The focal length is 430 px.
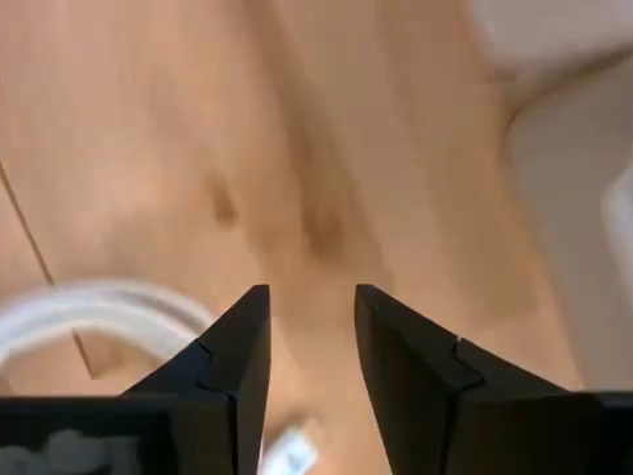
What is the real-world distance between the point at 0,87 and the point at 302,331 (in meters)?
0.171

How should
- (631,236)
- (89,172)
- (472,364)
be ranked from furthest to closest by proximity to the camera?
(631,236), (89,172), (472,364)

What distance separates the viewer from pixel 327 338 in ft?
0.697

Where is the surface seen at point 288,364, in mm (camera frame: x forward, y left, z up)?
(209, 14, -62)

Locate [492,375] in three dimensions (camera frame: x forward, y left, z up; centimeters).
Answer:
(6.7, -2.7, -2.1)

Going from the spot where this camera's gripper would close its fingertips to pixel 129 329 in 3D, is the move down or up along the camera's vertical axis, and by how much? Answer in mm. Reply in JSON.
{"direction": "down", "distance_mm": 23}

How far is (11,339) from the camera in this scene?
0.169m

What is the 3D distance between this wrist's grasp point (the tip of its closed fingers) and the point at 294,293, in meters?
0.098

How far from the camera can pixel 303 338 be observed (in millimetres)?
210

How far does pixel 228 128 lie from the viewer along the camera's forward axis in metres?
0.191

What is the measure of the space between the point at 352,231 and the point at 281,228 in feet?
0.114

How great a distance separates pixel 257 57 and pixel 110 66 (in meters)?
0.064

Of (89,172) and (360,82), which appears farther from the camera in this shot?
(360,82)

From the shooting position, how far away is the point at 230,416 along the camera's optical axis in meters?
0.057

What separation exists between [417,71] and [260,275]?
0.122m

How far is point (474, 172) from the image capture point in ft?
0.721

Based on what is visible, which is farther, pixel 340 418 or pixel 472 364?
pixel 340 418

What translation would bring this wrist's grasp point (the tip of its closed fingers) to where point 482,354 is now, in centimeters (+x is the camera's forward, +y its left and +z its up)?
(-3.5, -2.7, -0.2)

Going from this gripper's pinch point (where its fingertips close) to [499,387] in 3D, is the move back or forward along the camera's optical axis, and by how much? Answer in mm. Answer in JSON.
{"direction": "back", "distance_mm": 46}

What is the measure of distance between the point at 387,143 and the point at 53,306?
0.551 ft

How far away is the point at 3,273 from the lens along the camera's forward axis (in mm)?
176

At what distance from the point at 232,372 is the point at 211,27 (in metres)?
0.169

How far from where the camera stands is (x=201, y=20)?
0.601 feet

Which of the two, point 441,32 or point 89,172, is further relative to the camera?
point 441,32

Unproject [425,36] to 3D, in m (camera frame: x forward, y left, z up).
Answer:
(0.207, -0.051, 0.095)

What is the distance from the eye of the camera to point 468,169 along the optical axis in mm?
219

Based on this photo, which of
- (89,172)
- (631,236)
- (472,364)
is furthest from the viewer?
(631,236)
